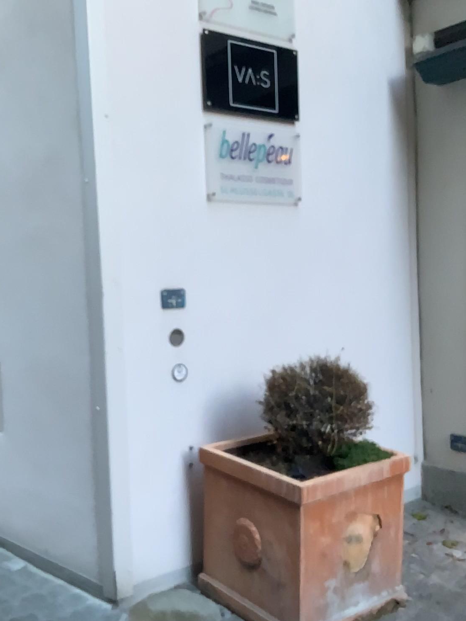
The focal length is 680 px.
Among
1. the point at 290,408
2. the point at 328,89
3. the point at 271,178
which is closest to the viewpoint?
the point at 290,408

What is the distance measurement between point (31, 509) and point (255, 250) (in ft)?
4.72

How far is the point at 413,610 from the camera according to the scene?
244 centimetres

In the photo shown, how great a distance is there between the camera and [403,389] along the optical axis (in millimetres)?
3580

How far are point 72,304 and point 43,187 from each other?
0.48 m

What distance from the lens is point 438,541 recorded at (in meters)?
3.07

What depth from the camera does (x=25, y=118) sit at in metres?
2.70

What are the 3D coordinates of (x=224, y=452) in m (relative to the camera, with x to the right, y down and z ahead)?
(-0.03, 0.54, 2.60)

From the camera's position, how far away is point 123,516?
2.49m

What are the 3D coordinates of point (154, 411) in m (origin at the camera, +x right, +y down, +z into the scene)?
(-0.30, 0.38, 2.58)

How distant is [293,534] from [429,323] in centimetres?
170

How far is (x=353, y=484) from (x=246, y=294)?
0.93m

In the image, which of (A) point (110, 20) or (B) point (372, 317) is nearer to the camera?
(A) point (110, 20)

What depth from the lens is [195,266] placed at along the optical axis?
106 inches

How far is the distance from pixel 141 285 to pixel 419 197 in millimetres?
1694

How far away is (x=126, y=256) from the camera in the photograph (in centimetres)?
249

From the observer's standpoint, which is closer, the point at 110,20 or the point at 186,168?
the point at 110,20

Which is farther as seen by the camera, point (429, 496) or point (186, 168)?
point (429, 496)

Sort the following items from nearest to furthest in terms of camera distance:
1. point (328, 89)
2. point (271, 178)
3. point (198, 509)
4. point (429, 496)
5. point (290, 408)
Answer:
point (290, 408)
point (198, 509)
point (271, 178)
point (328, 89)
point (429, 496)

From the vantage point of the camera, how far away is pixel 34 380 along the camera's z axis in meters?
2.76

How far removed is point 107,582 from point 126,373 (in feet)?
2.55

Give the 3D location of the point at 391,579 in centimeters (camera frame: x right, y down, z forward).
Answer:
(58, 98, 249)

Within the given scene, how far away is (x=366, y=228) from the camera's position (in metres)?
3.31
